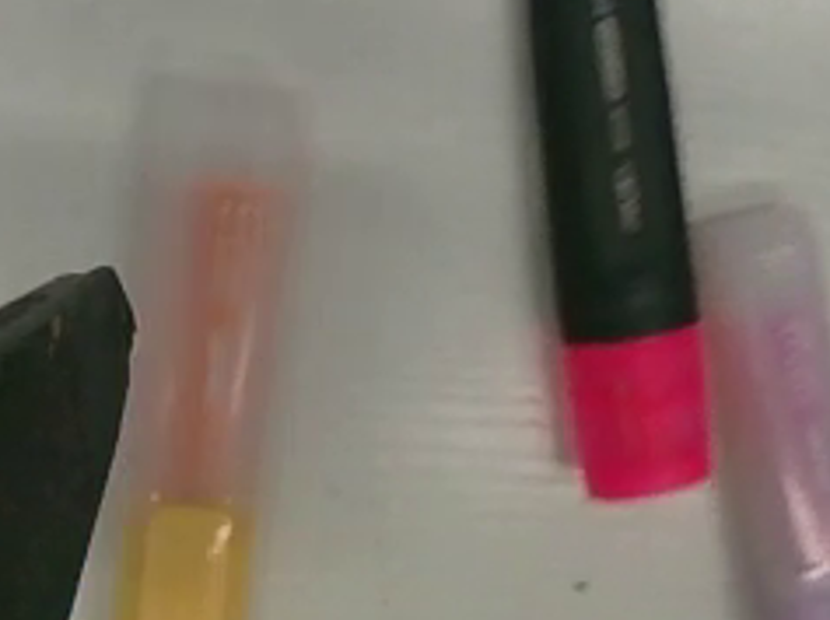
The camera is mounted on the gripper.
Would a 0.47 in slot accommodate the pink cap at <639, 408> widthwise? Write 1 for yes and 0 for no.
0

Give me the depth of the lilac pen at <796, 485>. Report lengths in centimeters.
approximately 27.1 cm

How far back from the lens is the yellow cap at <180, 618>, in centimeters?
approximately 24.2 cm

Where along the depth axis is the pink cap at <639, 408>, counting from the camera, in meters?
approximately 0.257 m

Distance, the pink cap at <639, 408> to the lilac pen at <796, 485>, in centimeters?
approximately 3.9 cm

